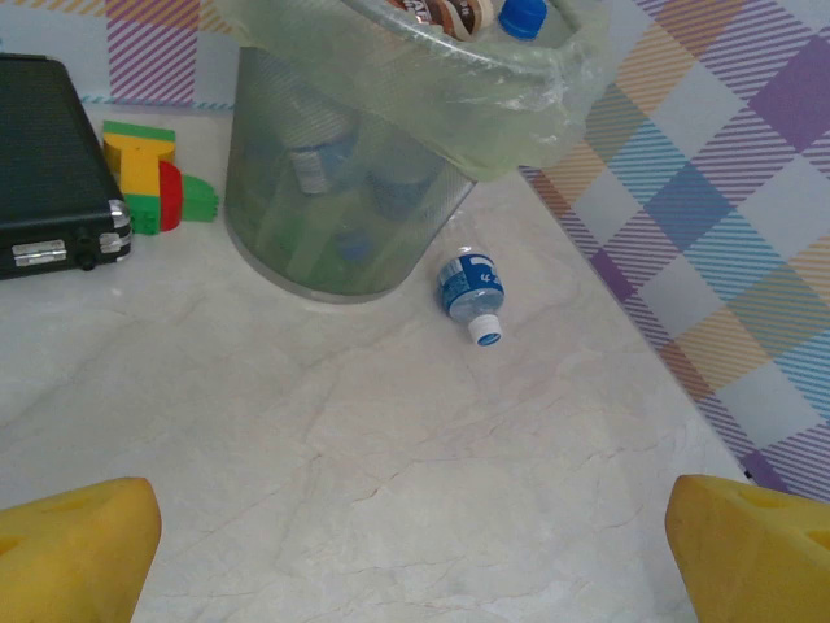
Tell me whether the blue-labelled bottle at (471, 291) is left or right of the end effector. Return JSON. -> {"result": "right"}
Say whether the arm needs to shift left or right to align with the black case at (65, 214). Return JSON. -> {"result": "left"}
